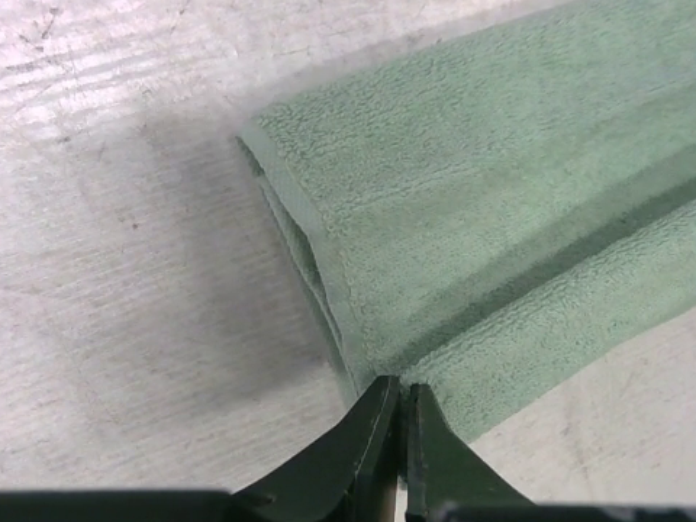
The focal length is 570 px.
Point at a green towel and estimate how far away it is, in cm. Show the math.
Position in the image: (509, 197)
Opposite edges: (548, 12), (663, 319)
Size in pixels = √((663 − 548)² + (319 − 12)²) = 328 px
True size ≈ 10.8 cm
Depth = focal length × true size / size in pixels = 570 × 10.8 / 328 = 18.8 cm
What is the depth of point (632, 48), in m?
0.20
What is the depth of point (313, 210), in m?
0.17
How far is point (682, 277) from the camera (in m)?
0.19
